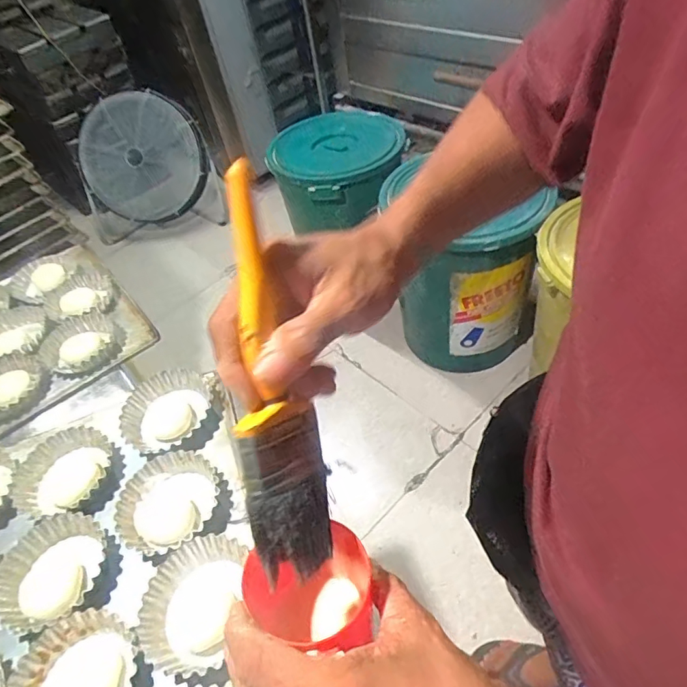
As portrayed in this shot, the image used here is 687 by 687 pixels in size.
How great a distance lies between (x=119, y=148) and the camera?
6.307 ft

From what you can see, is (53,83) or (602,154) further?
(53,83)

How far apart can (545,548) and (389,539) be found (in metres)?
0.94

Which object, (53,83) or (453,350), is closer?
(453,350)

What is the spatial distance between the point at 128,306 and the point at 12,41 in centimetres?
158.9

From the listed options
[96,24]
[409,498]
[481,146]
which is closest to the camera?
[481,146]

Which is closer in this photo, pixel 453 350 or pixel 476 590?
pixel 476 590

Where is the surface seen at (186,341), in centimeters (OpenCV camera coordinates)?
(-60.2, -0.9, 190.3)

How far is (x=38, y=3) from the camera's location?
5.183 ft

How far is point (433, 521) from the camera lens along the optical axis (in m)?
1.25

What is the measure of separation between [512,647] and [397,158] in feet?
4.17

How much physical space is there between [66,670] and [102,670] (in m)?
0.03

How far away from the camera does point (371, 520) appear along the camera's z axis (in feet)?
4.07

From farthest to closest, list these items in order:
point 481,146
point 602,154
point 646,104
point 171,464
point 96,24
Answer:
point 96,24, point 171,464, point 481,146, point 602,154, point 646,104

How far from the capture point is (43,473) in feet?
1.73

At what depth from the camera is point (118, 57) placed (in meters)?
1.82

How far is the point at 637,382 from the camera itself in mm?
242

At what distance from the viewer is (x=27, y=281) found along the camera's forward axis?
2.466 ft

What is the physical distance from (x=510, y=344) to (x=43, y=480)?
49.79 inches

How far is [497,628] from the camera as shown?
1.05m

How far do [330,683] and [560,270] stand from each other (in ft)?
3.23

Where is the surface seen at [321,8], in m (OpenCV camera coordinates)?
(-0.081, -1.206, 1.785)

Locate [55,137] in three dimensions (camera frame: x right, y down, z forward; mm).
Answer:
(-1042, -745, 1794)
